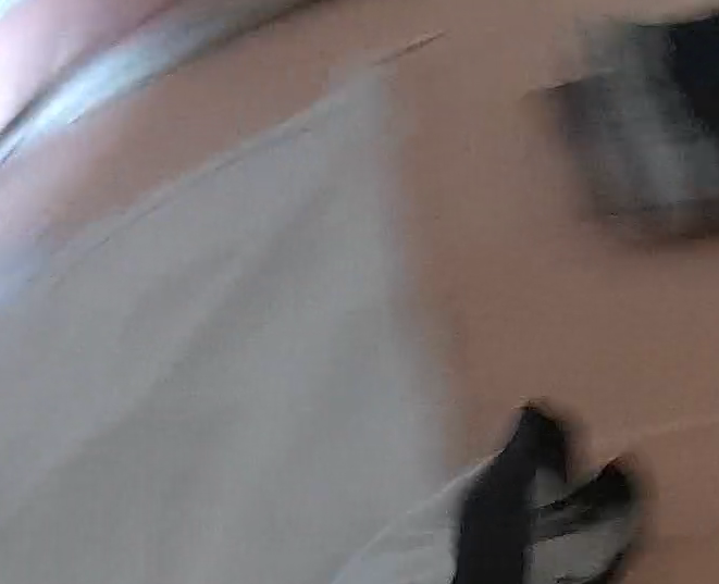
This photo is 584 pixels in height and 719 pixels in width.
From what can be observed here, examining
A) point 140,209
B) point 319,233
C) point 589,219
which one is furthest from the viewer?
point 140,209

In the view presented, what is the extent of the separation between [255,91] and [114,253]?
0.174m

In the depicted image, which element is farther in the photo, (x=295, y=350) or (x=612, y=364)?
(x=295, y=350)

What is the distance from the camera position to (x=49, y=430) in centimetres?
30.7

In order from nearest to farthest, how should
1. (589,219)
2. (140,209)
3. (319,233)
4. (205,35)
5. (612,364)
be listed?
(612,364) → (589,219) → (319,233) → (140,209) → (205,35)

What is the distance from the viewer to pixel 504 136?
0.298 m

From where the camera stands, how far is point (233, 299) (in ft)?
0.998

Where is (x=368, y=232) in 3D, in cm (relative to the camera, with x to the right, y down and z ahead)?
(0.4, -2.6, 29.1)

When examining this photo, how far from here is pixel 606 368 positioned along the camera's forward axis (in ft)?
0.616

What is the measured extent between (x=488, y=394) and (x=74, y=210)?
43.5cm

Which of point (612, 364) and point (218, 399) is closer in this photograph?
point (612, 364)

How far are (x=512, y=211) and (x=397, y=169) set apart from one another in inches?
3.05

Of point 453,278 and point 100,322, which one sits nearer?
point 453,278

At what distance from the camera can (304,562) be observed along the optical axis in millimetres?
186

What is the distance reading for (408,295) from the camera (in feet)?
0.818

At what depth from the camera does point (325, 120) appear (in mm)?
396

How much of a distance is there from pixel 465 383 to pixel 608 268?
0.209 ft

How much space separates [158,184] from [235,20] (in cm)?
30.0

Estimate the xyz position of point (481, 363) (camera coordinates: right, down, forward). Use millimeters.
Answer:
(39, 22, 210)

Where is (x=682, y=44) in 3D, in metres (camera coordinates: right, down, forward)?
(0.131, -0.109, 0.240)

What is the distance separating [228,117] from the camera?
1.582 ft

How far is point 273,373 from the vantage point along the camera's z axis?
254 millimetres

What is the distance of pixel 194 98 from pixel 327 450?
0.446m
